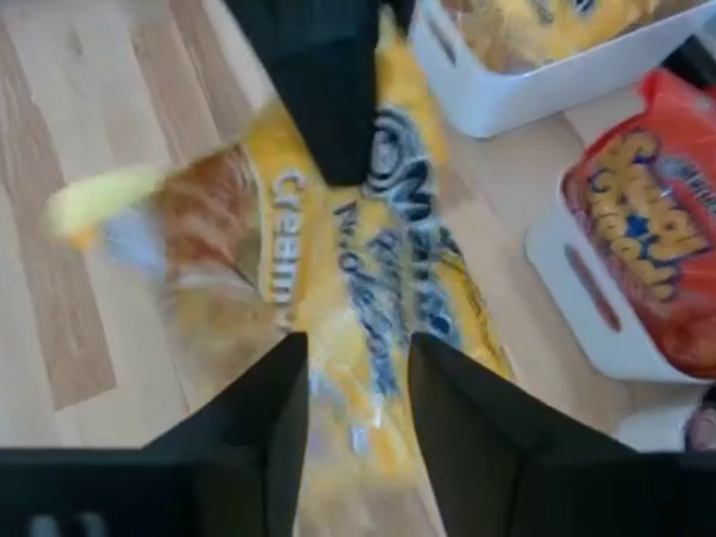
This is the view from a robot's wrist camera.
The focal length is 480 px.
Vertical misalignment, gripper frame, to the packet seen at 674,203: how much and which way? up: 0.005 m
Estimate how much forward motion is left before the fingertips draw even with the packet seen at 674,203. 0.131 m
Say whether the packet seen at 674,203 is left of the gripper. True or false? false
